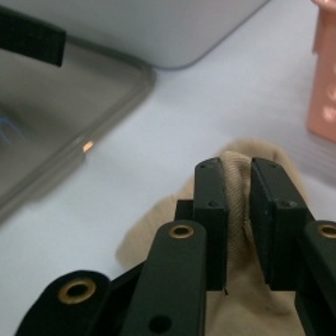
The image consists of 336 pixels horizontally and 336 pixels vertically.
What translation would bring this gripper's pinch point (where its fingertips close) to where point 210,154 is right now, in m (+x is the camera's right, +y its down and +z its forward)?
(0.002, -0.015, 0.079)

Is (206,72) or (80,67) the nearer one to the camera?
(206,72)

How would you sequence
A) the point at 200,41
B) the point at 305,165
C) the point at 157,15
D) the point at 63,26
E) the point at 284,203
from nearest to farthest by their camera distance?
the point at 284,203 → the point at 305,165 → the point at 157,15 → the point at 200,41 → the point at 63,26

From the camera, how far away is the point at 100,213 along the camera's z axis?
175 millimetres

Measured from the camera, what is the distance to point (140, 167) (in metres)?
0.192

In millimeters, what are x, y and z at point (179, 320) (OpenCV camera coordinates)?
(2, 22, 45)

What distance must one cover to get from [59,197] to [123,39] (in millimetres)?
143

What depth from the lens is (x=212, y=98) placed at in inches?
8.81

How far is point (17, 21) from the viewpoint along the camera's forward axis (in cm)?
19.1

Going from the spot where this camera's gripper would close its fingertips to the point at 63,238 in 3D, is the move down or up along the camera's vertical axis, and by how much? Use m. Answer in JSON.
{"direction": "down", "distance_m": 0.031}

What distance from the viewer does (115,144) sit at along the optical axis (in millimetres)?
208

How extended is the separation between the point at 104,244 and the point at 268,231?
10.7 centimetres

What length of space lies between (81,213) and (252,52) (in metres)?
0.191

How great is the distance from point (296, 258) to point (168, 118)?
0.522 feet

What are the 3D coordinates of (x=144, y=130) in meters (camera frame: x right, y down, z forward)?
(-0.015, -0.025, 0.212)

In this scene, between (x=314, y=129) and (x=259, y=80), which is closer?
(x=314, y=129)

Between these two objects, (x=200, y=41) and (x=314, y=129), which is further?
(x=200, y=41)

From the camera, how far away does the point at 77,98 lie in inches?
9.59

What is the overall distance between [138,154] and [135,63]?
100 mm

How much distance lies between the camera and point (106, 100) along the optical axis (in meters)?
0.236

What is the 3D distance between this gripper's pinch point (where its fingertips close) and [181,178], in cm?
7.3

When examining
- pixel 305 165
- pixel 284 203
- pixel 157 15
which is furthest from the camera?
pixel 157 15

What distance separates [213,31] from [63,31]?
121mm

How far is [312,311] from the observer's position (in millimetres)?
63

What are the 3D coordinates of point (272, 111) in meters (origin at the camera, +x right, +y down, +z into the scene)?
(0.073, -0.040, 0.206)

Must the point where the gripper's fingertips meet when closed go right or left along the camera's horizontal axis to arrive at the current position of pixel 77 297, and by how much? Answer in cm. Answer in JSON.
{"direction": "left", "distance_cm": 4.0}

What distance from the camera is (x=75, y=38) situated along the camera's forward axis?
299 mm
